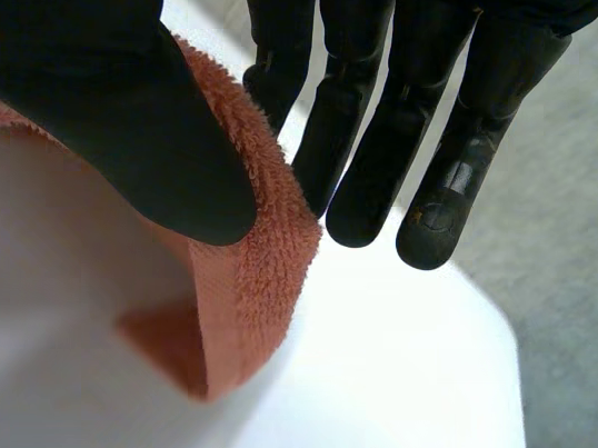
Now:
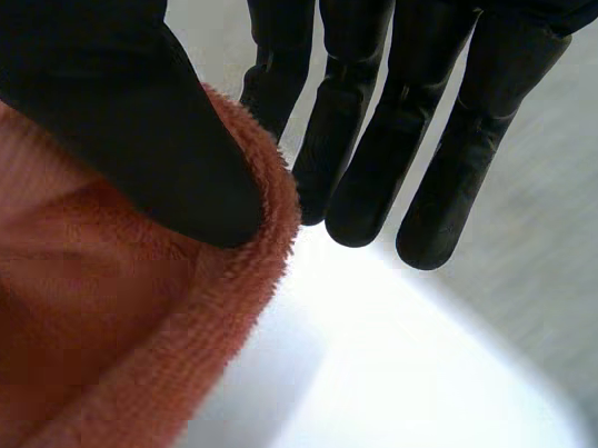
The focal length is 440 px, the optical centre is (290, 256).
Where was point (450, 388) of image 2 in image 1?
[399, 293]
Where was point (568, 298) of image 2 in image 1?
[515, 229]
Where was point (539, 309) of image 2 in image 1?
[489, 238]
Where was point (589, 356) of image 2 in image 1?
[528, 282]
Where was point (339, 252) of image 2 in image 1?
hidden
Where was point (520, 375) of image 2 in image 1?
[465, 292]
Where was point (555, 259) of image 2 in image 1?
[507, 192]
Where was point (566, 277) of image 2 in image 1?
[515, 209]
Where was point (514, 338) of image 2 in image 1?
[464, 264]
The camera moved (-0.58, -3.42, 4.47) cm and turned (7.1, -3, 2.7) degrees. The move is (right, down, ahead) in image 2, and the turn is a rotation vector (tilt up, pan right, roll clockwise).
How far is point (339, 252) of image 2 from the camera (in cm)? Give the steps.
In image 1: hidden, so can't triangulate
Depth ≈ 47.7 cm
